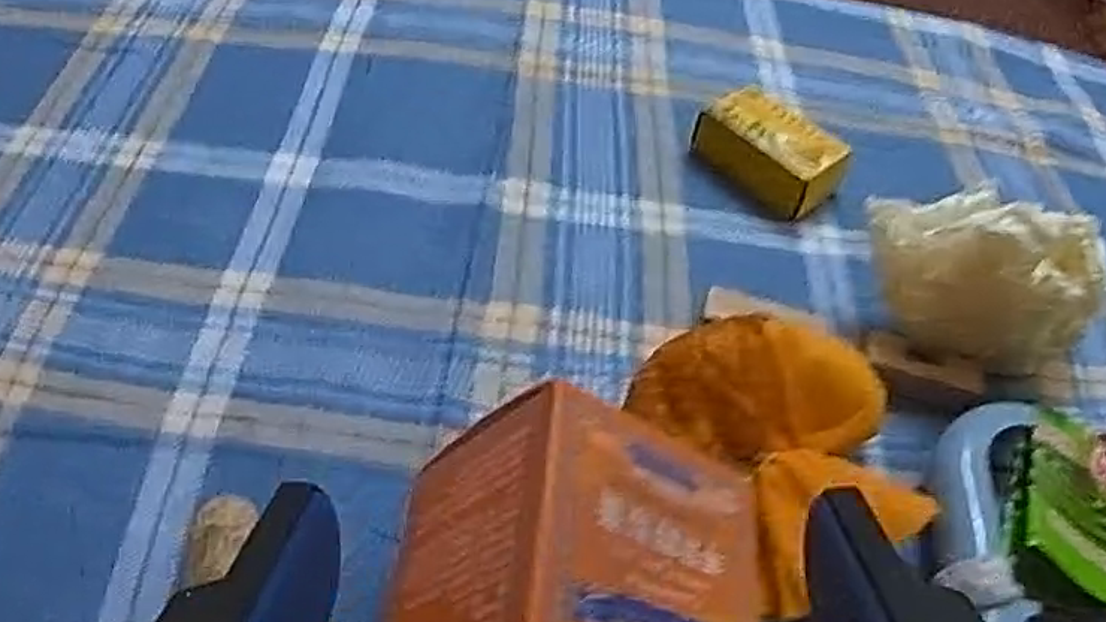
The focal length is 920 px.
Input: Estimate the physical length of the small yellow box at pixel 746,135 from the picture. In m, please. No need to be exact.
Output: 0.05 m
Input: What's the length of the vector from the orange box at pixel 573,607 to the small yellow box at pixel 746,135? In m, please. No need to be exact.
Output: 0.18 m
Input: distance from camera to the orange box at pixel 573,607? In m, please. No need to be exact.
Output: 0.12 m
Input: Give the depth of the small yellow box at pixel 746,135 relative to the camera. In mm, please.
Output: 269 mm
